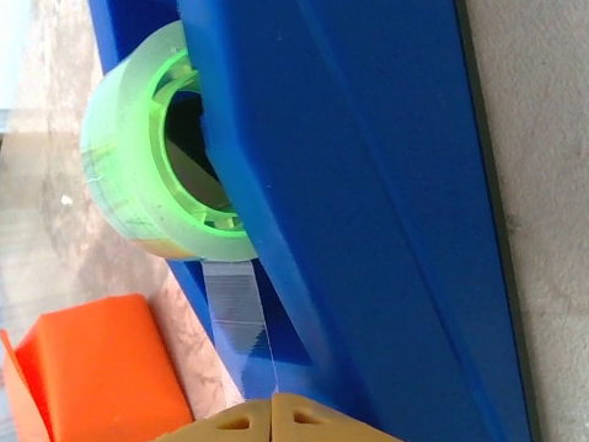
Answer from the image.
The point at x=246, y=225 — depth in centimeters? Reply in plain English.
Depth: 8.5 cm.
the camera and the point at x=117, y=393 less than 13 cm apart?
no
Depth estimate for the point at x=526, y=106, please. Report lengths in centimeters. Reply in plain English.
That's 10.9 cm.
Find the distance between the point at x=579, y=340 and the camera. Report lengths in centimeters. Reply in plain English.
Close to 10.6 cm.
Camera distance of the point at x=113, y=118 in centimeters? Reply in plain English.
The depth is 7.8 cm.
